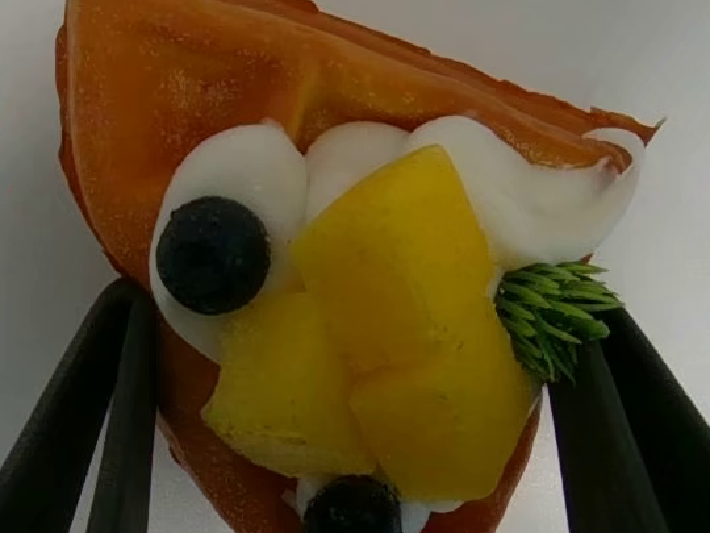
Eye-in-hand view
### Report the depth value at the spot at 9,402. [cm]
approximately 16.0 cm

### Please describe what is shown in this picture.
A brown, folded, waffle-like pastry filled with white cream, yellow fruit chunks, dark round berries and a green sprig is positioned between two black gripper fingers above a pale surface.

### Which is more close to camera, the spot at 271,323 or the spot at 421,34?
the spot at 271,323

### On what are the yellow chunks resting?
The yellow chunks are resting on the white cream.

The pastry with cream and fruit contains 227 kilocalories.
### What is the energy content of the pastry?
227 kilocalories

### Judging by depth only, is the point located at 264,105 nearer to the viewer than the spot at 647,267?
yes

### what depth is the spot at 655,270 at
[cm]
approximately 19.0 cm

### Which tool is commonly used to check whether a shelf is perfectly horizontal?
A spirit level

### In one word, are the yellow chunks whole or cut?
Cut

